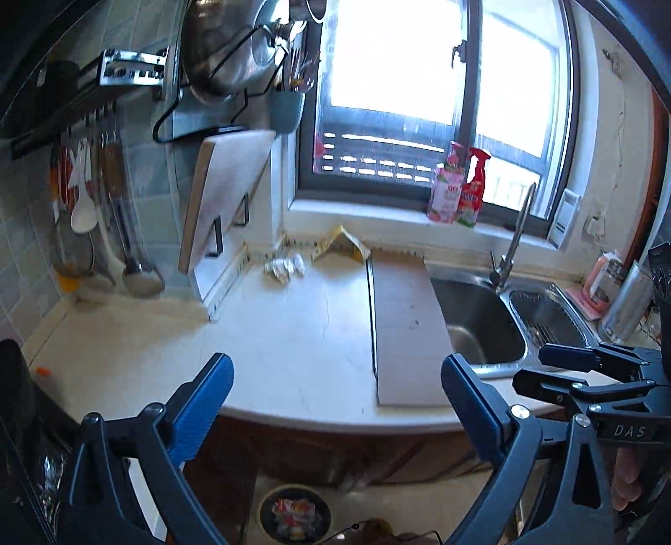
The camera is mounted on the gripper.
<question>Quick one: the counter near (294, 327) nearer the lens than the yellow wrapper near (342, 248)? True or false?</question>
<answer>true</answer>
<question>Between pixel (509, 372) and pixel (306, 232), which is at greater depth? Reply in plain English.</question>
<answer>Pixel (306, 232), by depth.</answer>
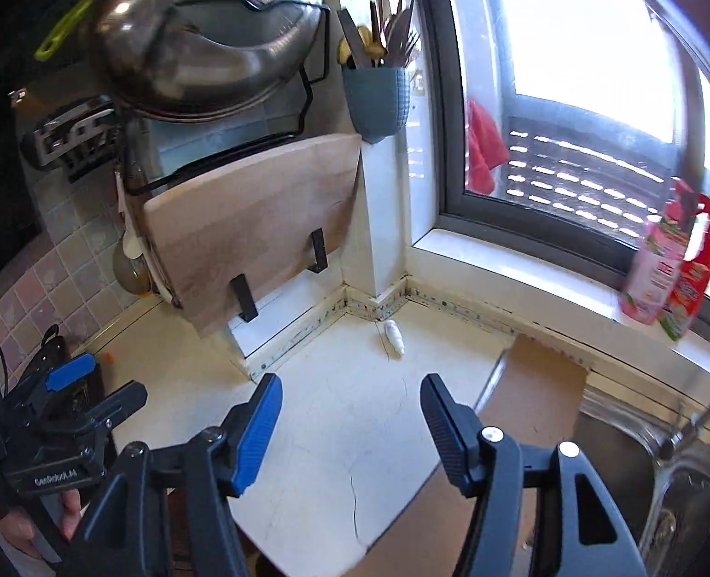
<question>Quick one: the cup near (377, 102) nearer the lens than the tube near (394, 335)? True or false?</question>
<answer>true</answer>
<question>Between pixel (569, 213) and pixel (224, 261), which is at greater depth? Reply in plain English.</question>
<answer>Pixel (569, 213), by depth.</answer>
